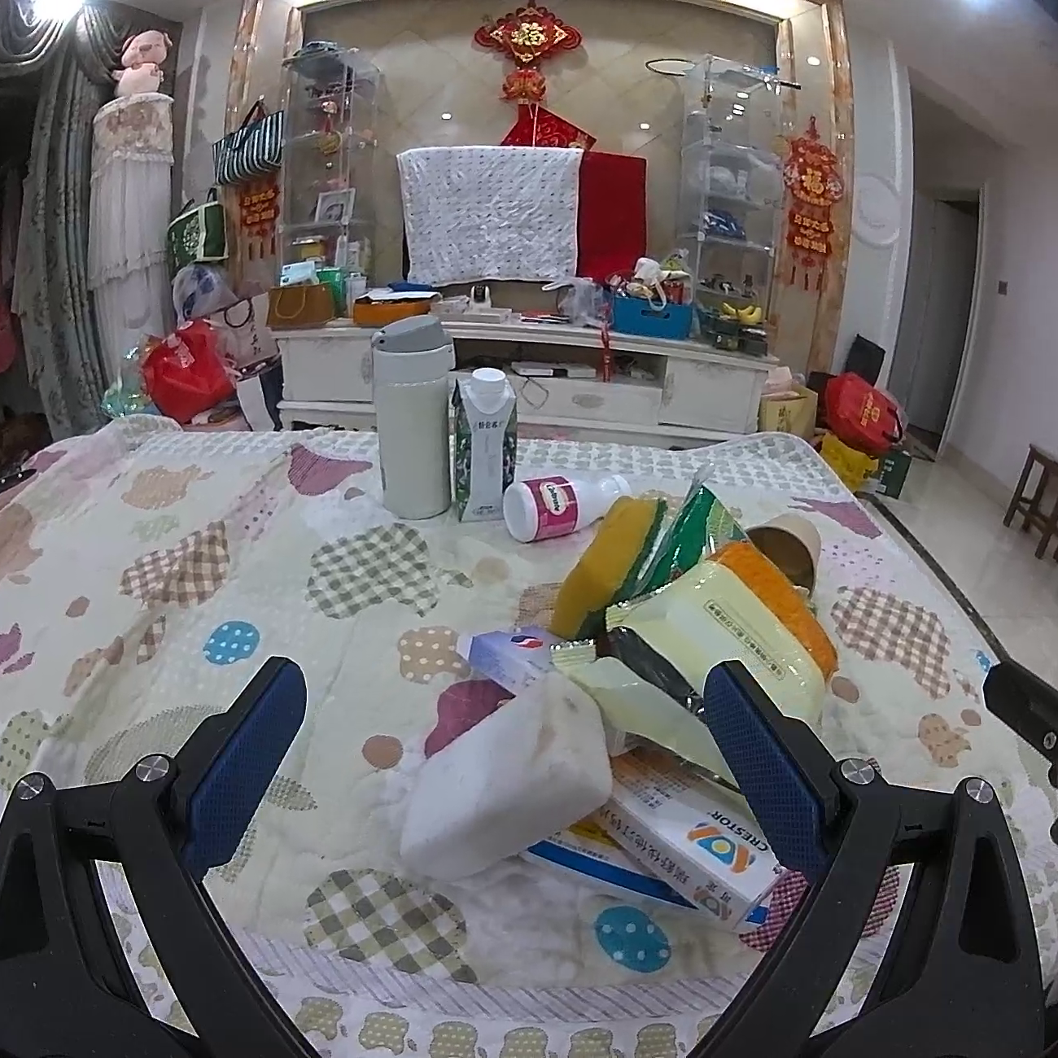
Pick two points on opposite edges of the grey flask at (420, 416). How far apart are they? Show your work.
Real span ≈ 6.1 cm
Endpoints: (376, 418), (448, 416)
Span in the image = √((448 - 376)² + (418 - 416)²) = 72 px
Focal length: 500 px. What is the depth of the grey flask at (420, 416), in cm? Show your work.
Distance from the camera = focal length × real span / span in the image = 500 × 6.1 / 72 = 42.4 cm
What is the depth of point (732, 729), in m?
0.10
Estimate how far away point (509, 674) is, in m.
0.25
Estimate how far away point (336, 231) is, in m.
1.79
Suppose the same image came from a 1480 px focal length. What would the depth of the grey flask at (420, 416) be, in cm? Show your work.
Distance from the camera = focal length × real span / span in the image = 1480 × 6.1 / 72 = 125.4 cm
